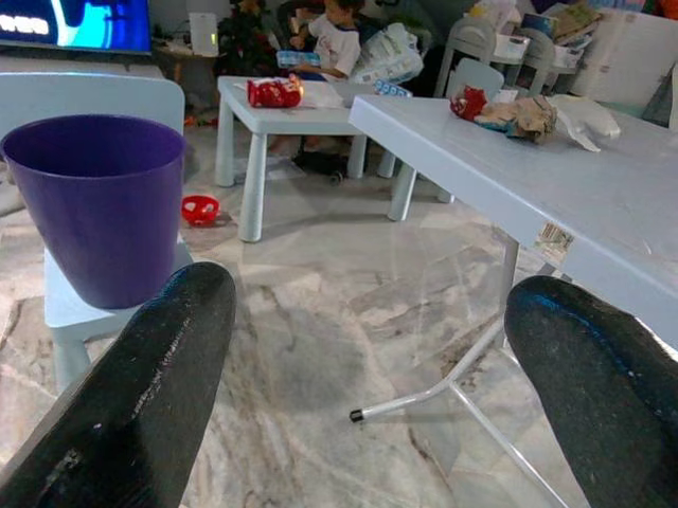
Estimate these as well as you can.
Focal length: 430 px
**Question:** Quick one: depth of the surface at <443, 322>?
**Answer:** approximately 138.5 centimeters

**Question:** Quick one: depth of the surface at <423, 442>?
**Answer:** approximately 102.3 centimeters

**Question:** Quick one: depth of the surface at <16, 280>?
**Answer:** approximately 123.8 centimeters

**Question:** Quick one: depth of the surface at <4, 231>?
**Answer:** approximately 141.1 centimeters

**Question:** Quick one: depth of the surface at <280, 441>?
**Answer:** approximately 96.5 centimeters

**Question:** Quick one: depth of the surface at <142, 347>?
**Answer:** approximately 6.5 centimeters

